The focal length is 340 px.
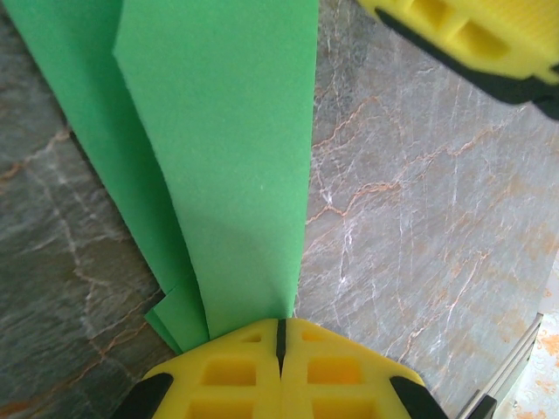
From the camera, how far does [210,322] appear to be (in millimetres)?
76

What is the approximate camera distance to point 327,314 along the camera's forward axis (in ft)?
0.364

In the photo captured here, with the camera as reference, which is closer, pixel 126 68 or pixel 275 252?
pixel 126 68

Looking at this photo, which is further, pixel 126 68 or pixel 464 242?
pixel 464 242

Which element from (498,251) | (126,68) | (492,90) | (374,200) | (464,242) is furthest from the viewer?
(498,251)

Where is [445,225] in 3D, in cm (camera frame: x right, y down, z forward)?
(7.8, 0.7, 15.7)

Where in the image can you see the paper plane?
[227, 157]

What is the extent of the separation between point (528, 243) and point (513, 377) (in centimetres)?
24.8

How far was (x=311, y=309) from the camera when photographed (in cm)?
10.4

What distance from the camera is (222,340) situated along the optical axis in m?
0.077

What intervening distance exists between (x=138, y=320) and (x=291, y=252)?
0.037m

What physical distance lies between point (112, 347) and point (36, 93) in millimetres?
46

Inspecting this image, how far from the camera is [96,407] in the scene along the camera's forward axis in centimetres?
6.5

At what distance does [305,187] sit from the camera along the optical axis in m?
0.080

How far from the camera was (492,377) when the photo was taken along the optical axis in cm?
35.4

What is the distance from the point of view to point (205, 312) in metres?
0.075

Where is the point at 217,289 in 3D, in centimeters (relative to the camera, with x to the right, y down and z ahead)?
(-1.3, 1.7, 7.4)

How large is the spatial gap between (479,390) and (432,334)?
0.211 metres
